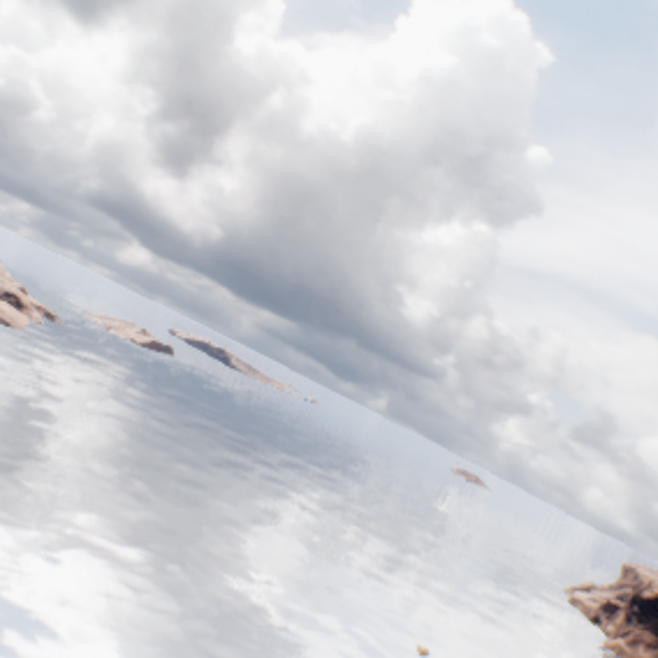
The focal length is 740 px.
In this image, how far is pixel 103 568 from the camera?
56.5 metres

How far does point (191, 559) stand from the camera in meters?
67.7

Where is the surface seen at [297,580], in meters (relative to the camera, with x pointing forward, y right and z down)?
(77.52, -3.55, 25.51)

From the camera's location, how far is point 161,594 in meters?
57.5

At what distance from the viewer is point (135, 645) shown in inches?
1899

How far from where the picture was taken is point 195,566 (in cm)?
6665

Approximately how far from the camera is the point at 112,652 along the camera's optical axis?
46.0 metres

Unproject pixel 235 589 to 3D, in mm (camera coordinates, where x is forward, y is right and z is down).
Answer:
(66129, -8504, 22686)

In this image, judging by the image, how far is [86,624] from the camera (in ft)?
156

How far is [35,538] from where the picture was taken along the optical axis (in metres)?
55.4

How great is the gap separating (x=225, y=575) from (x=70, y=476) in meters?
18.4

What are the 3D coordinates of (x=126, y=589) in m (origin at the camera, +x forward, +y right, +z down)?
(55.20, -15.17, 19.14)

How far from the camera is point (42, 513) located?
6069 cm
